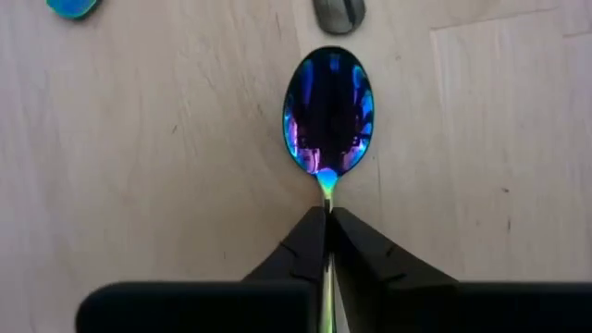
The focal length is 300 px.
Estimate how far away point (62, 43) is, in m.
0.083
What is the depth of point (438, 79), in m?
0.082
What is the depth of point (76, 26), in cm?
8.4
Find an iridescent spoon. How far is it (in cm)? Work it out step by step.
Location: (329, 100)
Endpoints: (328, 47), (328, 212)
Span in the image = 212 − 47 = 165 px
Physical span ≈ 4.6 cm
Depth = focal length × physical span ÷ span in the image = 300 × 4.6 ÷ 165 = 8.4 cm
